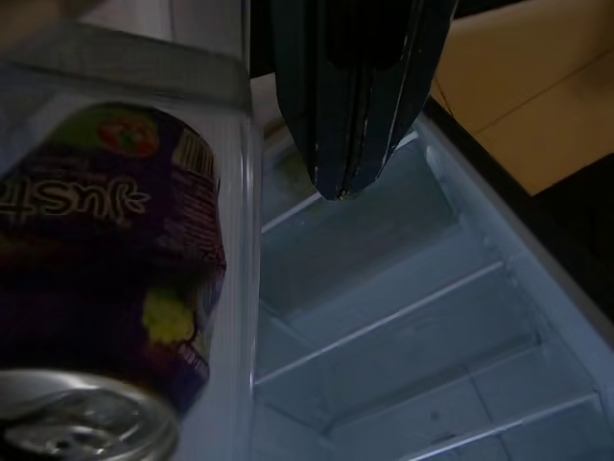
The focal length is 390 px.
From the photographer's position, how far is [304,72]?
69 mm

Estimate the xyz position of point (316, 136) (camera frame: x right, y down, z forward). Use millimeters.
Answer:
(2, -19, 81)

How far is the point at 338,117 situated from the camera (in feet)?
0.250

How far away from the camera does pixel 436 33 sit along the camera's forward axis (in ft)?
0.215

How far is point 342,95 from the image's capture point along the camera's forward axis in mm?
71

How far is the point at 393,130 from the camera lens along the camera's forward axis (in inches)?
3.23

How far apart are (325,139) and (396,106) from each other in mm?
16

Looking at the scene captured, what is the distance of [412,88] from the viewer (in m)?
0.073

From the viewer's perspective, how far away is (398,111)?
77 millimetres

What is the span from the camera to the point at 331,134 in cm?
8.1

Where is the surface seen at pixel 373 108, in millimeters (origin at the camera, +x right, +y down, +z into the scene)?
(13, -23, 75)

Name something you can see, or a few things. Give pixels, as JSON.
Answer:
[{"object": "fridge interior shelves", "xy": [403, 318]}, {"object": "can", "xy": [97, 260]}]
